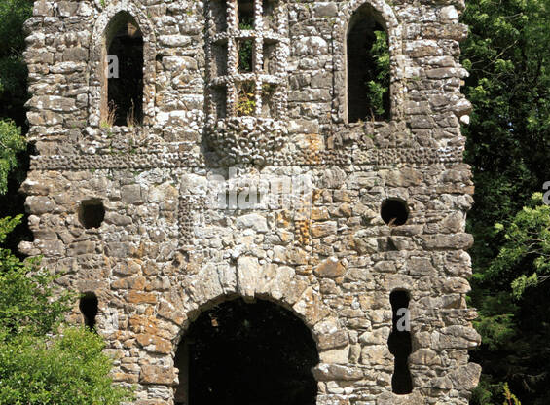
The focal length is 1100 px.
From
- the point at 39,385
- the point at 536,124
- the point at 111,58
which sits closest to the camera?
the point at 39,385

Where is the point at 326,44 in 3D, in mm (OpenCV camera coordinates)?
(806, -2476, 17326)

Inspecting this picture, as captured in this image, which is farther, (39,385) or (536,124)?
(536,124)

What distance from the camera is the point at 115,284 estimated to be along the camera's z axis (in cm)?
1709

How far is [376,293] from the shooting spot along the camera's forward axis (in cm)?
1660

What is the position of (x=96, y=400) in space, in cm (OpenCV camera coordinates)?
(-257, 285, 1570)

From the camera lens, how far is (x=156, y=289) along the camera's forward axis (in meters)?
17.0

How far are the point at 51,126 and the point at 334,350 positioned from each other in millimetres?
5817

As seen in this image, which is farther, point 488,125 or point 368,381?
point 488,125

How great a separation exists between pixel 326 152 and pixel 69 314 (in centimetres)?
472

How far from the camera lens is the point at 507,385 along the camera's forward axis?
22365mm

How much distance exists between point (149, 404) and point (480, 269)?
8.61 m

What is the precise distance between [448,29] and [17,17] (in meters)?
11.2

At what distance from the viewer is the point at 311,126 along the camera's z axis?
17138 millimetres

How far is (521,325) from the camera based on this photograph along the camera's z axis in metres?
23.1

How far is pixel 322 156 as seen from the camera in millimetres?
17015

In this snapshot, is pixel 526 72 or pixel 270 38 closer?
pixel 270 38

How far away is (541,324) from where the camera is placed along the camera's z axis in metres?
22.7

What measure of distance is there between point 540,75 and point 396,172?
8.61m

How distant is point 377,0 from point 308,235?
386cm

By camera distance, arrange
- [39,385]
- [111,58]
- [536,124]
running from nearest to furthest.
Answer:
[39,385]
[111,58]
[536,124]

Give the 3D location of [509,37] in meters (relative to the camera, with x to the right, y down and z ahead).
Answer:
(5.22, -3.67, 24.69)

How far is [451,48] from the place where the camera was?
56.5ft
